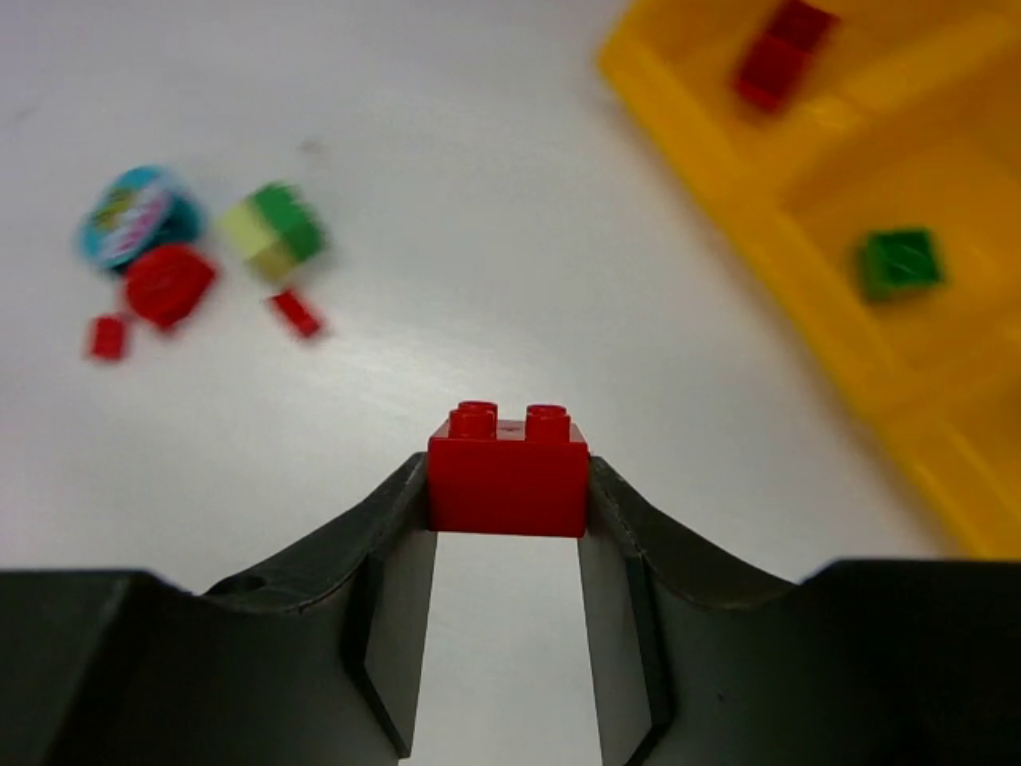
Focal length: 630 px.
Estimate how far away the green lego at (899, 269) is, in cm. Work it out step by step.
True size ≈ 3.4 cm
Edge pixels: (890, 231), (906, 295)
Size in pixels = sqrt((906 - 890)^2 + (295 - 231)^2) = 66 px
Distance from the camera = focal length * true size / size in pixels = 630 * 3.4 / 66 = 32.5 cm
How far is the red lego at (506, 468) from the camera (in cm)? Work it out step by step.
True size ≈ 3.2 cm
Edge pixels: (428, 465), (588, 472)
Size in pixels = sqrt((588 - 428)^2 + (472 - 465)^2) = 160 px
Distance from the camera = focal length * true size / size in pixels = 630 * 3.2 / 160 = 12.6 cm
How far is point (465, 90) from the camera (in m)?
0.376
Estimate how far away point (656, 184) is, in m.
0.350
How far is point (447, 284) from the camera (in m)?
0.341
